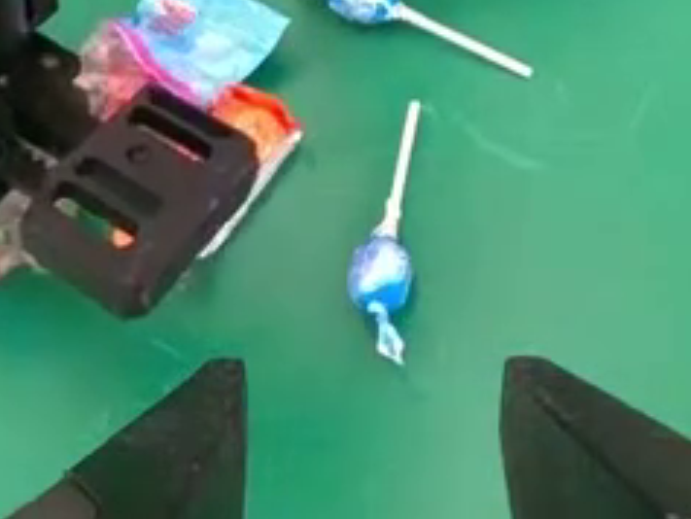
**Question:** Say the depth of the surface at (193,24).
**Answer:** ~0.354 m

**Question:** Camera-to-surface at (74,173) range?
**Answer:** ~0.204 m

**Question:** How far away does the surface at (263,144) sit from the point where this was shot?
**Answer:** ~0.313 m

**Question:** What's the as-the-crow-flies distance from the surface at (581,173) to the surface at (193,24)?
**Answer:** ~0.154 m

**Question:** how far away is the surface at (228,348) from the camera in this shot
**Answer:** ~0.292 m

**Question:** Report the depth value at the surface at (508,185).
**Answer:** ~0.303 m

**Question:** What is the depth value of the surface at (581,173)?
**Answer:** ~0.300 m

